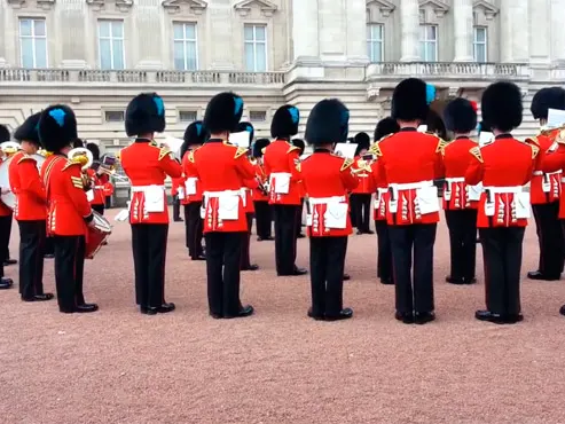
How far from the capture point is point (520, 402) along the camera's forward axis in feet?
11.6

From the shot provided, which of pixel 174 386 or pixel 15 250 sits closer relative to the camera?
pixel 174 386

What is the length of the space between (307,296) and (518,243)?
6.84 ft

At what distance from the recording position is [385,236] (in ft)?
22.9

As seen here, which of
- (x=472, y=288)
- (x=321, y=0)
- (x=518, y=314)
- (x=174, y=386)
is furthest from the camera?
(x=321, y=0)

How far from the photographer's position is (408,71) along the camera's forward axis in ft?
78.3

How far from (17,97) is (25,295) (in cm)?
1797

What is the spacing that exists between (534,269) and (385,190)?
2664mm

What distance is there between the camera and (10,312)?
6.01m

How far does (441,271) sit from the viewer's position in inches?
304

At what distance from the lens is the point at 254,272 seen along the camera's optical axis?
7.99 metres

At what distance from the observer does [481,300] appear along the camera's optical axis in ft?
19.8

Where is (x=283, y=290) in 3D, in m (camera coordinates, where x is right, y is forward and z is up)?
(0.01, 6.75, -0.79)

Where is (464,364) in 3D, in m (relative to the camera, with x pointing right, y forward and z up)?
(1.13, 4.17, -0.95)

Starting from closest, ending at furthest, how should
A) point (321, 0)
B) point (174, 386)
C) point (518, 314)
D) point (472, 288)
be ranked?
point (174, 386) → point (518, 314) → point (472, 288) → point (321, 0)

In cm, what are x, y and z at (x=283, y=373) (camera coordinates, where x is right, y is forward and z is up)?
(1, 407, -98)

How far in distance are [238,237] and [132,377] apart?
180cm

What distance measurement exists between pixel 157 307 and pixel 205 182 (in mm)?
1191

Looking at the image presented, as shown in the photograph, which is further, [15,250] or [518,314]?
[15,250]

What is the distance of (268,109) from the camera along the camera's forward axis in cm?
2508

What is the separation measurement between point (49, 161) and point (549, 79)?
79.0ft

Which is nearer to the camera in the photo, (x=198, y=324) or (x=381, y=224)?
(x=198, y=324)

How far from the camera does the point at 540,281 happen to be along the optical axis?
276 inches
